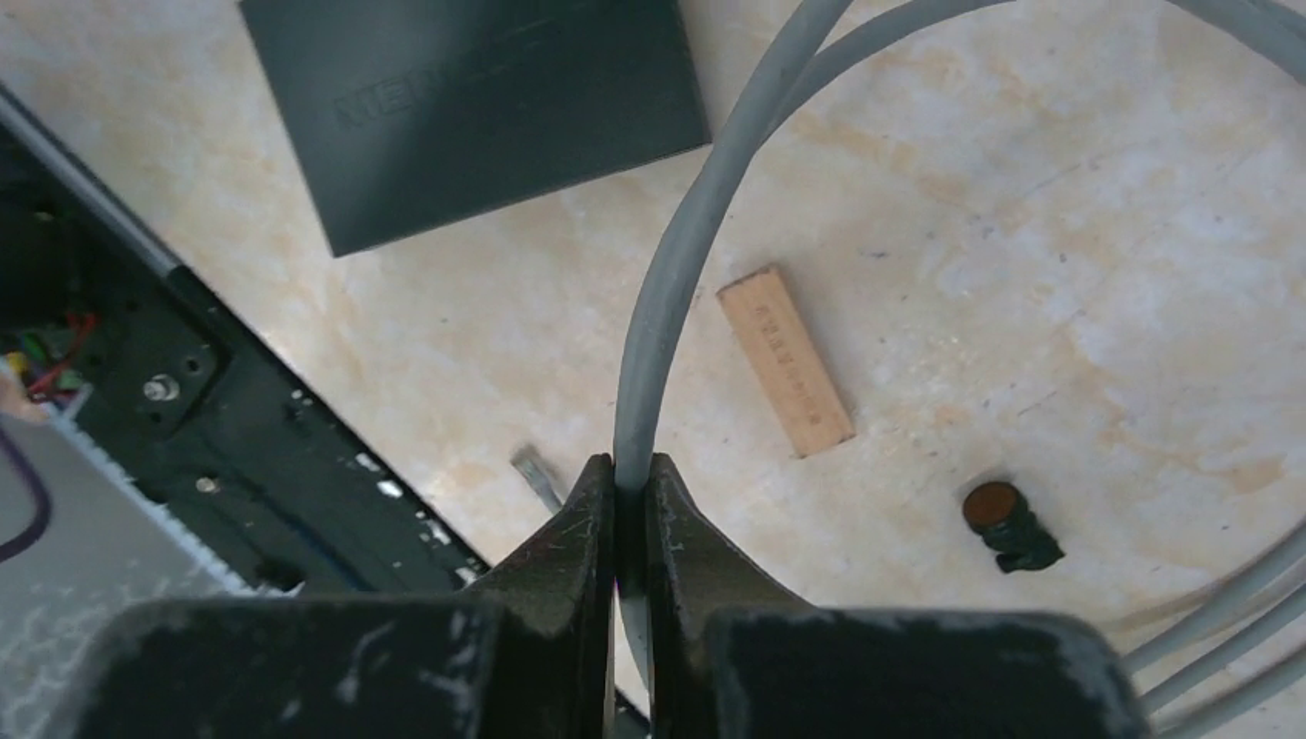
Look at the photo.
in the image, relative to the dark box @ (464, 103), is the wooden block @ (760, 308) left or right?
Right
Hey, quick question: would the wooden block @ (760, 308) be too wide for the gripper if the fingers open to 4 centimeters?
No
Which way, up or down in the image, would the dark box @ (464, 103) have to slide to end up at the wooden block @ (760, 308)?
Down
